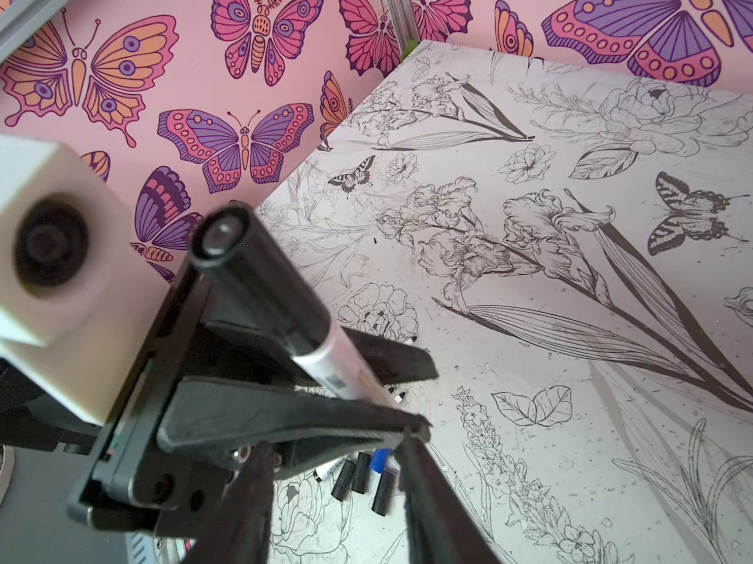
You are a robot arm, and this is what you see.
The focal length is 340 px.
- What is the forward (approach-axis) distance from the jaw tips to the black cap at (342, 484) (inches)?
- Roughly 6.1 in ahead of the tips.
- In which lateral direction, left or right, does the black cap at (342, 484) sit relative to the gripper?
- Right, I think.
